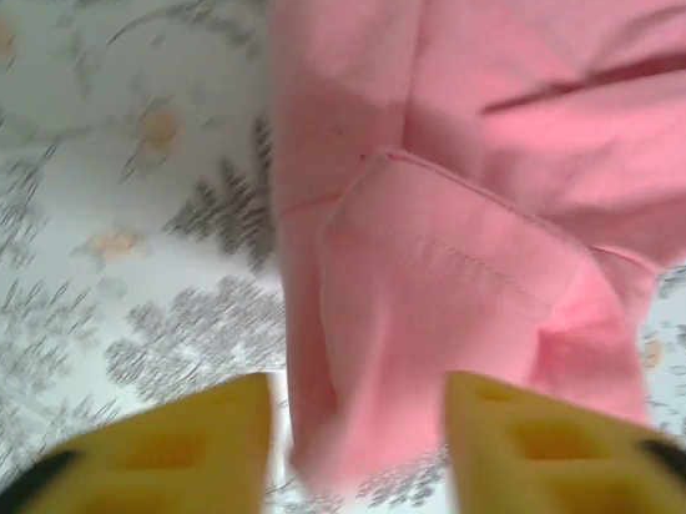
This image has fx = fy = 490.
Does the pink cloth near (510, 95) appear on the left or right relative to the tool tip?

right

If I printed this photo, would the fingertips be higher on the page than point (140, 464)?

yes

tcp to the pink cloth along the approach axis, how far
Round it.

around 14 centimetres

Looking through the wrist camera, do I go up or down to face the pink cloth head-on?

up

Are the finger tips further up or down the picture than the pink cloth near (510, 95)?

down

